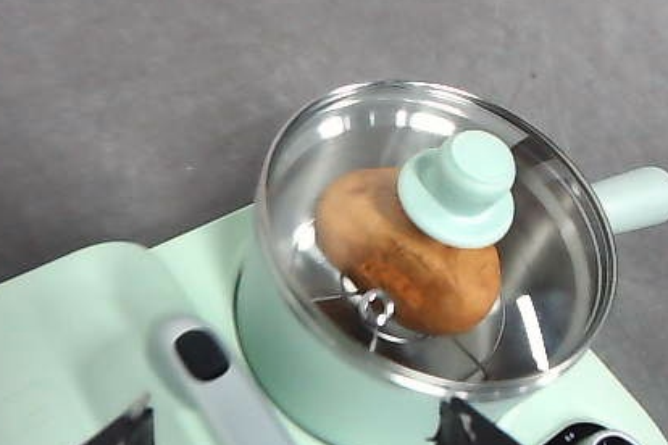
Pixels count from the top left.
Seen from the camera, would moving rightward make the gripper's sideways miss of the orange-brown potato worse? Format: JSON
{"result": "no"}
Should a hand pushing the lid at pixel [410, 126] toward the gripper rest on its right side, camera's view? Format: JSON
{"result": "yes"}
